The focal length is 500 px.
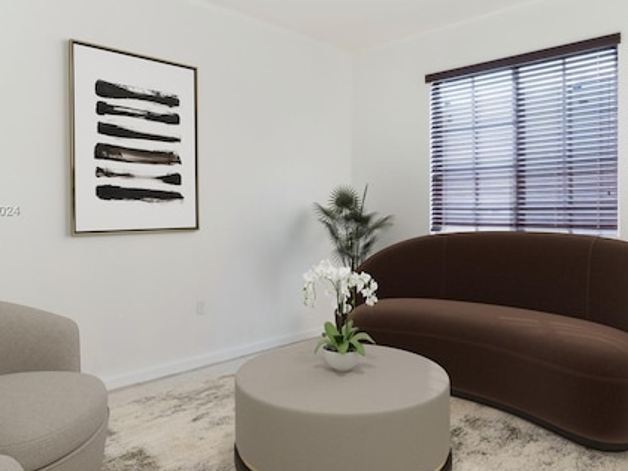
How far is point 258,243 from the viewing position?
443 cm

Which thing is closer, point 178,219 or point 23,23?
point 23,23

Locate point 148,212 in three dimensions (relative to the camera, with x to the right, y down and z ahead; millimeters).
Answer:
(-1204, -173, 3636)

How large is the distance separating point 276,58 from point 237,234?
5.42ft

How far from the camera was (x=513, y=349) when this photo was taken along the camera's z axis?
294 centimetres

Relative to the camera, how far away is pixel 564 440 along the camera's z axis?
2.68 m

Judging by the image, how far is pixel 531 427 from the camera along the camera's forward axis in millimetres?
2843

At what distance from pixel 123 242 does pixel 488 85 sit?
10.6ft

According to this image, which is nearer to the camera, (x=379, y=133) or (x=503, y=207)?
(x=503, y=207)

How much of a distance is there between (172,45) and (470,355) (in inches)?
120

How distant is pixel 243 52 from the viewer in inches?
167

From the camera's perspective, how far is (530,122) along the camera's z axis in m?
4.07

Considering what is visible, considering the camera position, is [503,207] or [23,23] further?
[503,207]

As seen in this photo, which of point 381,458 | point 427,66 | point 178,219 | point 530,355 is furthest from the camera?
point 427,66

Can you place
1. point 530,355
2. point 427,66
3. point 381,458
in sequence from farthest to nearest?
point 427,66
point 530,355
point 381,458

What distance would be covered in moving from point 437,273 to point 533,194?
101 centimetres

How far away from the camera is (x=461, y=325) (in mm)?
3199

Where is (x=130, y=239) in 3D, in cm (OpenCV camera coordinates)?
(-131, 2, 358)

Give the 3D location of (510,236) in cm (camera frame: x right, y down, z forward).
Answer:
(146, 0, 378)

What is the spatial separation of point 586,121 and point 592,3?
0.86 m

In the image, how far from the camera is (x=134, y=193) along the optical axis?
356 centimetres

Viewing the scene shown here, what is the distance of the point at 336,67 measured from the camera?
16.8 ft

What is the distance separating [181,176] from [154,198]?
0.93 feet
